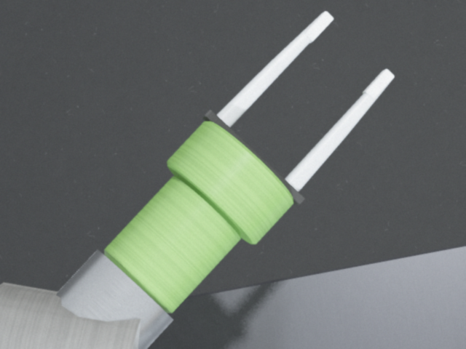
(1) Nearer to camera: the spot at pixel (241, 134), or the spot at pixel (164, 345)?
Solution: spot at pixel (164, 345)
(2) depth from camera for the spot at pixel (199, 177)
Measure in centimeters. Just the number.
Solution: 104.6
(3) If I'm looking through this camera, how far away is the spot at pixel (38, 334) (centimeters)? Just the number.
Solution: 102.8
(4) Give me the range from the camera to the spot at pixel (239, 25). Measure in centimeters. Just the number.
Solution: 207.3
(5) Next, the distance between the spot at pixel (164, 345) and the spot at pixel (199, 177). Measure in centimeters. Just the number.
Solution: 30.2
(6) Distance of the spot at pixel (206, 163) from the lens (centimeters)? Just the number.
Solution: 104.8
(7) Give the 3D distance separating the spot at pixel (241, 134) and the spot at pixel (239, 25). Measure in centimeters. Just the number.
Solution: 14.3
